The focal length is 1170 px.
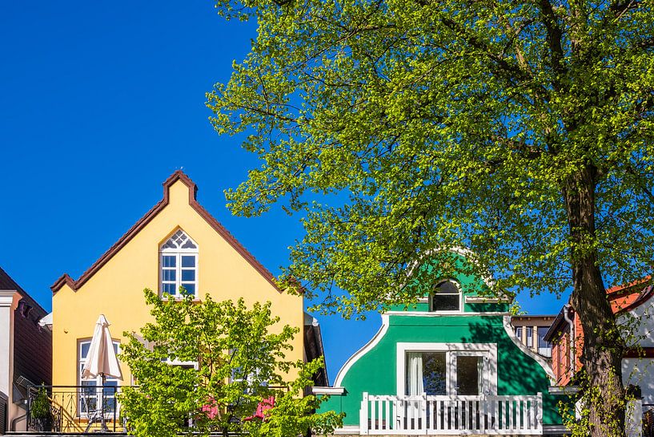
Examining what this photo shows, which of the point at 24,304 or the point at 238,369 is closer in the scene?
the point at 238,369

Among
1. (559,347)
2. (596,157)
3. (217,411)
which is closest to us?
(596,157)

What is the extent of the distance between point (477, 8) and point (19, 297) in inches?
520

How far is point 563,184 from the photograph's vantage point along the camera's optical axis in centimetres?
2233

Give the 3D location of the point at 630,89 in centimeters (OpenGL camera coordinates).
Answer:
(553, 235, -2139)

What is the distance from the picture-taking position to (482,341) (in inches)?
1117

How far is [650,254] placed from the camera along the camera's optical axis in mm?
23125

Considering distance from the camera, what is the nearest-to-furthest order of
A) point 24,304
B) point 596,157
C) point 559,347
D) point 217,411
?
point 596,157 → point 217,411 → point 24,304 → point 559,347

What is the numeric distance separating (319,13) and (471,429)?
10.2m

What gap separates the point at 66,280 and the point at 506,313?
10996 millimetres

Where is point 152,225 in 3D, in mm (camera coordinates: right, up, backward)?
(-4460, -184, -29984)

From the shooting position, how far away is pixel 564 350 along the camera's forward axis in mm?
36531

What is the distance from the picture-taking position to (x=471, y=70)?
21.8 m

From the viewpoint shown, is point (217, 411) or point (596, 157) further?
point (217, 411)

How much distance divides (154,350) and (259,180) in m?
4.11

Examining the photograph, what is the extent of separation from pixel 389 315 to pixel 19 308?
9.56m

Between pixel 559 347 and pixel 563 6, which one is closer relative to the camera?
pixel 563 6

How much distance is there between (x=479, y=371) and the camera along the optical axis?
93.0 ft

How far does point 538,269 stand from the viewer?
74.5 feet

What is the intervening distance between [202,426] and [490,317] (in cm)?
801

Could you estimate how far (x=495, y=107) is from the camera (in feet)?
71.9

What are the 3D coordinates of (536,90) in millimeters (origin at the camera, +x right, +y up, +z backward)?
(3978, 2429, -22250)

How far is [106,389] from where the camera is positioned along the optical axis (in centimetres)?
2872
